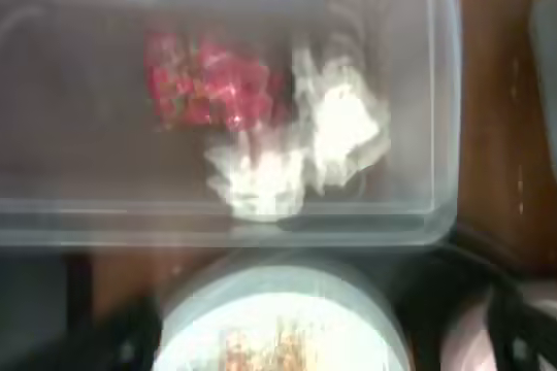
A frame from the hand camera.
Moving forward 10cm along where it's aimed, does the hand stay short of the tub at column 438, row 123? yep
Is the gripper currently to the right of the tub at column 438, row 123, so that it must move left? nope
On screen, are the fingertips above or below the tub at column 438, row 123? below
